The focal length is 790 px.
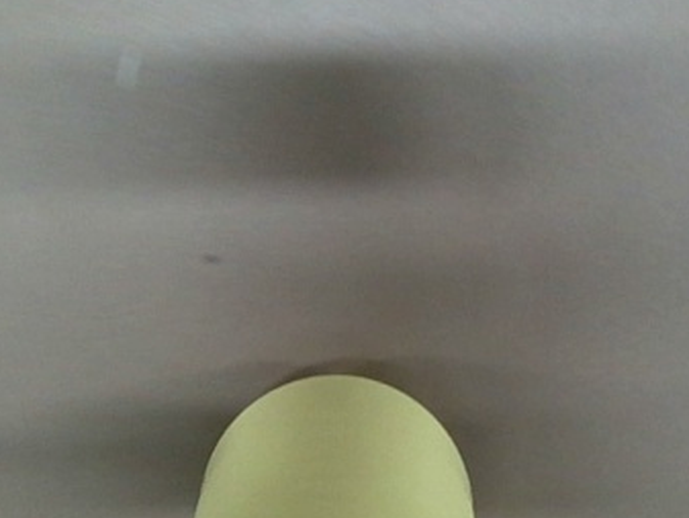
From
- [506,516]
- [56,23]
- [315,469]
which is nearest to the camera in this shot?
[315,469]

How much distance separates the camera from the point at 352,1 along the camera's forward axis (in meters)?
0.185

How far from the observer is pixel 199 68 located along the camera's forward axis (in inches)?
7.48

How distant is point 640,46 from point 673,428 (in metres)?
0.099

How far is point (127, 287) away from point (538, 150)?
107 millimetres

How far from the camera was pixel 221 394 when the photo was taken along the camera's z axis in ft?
0.682

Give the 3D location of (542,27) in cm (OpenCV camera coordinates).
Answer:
(4.6, -5.4, 18.4)

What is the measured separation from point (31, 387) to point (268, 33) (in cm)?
11.0

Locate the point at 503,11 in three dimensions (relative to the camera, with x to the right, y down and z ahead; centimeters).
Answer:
(3.7, -5.7, 18.4)

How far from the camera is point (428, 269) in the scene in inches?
7.80

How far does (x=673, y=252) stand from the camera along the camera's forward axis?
0.639 feet

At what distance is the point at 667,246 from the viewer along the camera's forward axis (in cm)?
19.4

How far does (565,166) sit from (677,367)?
0.062 m

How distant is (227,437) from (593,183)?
0.109 m

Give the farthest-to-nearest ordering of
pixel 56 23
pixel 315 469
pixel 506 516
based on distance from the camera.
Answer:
1. pixel 506 516
2. pixel 56 23
3. pixel 315 469

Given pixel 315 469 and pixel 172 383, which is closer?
pixel 315 469

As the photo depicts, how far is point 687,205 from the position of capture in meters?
0.192

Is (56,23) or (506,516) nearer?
(56,23)

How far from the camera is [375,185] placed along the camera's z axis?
194 mm

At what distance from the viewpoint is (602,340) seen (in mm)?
201

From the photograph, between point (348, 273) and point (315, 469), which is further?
point (348, 273)

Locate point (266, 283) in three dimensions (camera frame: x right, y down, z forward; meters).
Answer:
(-0.019, 0.006, 0.201)

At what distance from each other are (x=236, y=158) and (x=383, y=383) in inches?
2.68
